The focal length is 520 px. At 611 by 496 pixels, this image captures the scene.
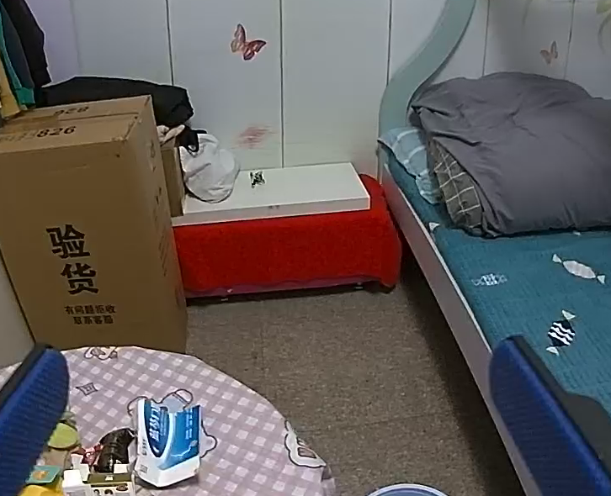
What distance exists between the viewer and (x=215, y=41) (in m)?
1.708

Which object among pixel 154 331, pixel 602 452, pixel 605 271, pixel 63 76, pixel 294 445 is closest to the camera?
pixel 602 452

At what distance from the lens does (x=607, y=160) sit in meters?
1.348

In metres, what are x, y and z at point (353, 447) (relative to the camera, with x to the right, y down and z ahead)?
(0.139, 0.562, 1.375)

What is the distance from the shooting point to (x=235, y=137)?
1913mm

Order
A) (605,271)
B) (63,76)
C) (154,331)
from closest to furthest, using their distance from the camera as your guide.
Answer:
(605,271), (154,331), (63,76)

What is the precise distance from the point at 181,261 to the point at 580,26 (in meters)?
1.818

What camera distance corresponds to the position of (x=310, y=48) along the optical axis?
1.762 m

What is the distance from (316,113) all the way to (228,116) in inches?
13.08

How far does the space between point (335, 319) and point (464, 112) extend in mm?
847

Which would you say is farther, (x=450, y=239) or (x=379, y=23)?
(x=379, y=23)

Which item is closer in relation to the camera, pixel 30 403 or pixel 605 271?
pixel 30 403

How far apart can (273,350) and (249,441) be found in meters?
1.124

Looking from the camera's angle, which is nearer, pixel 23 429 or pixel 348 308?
pixel 23 429

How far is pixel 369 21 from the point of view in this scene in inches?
68.05

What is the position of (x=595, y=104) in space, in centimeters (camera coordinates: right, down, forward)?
(98.2, -45.6, 149.5)

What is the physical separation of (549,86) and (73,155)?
164.9 cm

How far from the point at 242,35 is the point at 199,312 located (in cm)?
101.7

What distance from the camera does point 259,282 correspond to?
183.1cm

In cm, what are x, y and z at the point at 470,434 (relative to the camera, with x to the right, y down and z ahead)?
(47.6, 54.3, 137.8)

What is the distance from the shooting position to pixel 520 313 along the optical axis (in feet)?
3.869

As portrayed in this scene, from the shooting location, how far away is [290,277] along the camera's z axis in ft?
6.010

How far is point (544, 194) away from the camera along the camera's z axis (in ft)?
4.488
